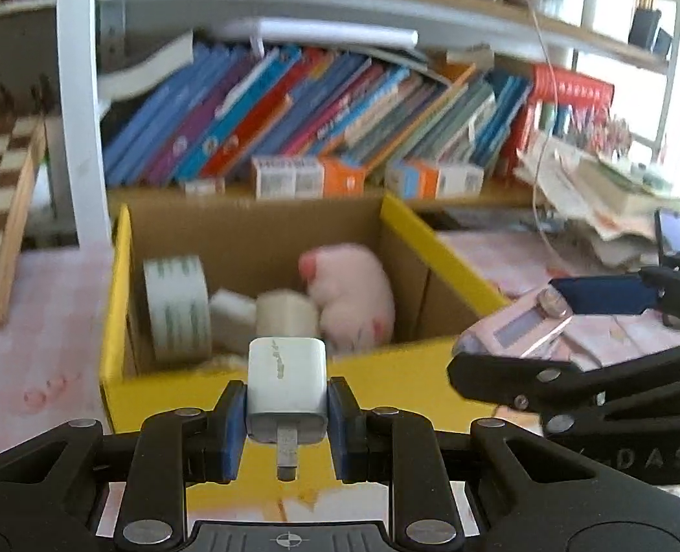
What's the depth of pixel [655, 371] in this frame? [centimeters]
12 centimeters
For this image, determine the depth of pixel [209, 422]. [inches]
4 inches
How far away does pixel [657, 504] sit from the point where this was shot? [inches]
2 inches
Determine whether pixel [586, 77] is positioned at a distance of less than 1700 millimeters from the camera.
yes
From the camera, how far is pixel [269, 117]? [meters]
0.61 meters
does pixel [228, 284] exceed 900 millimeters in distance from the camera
no
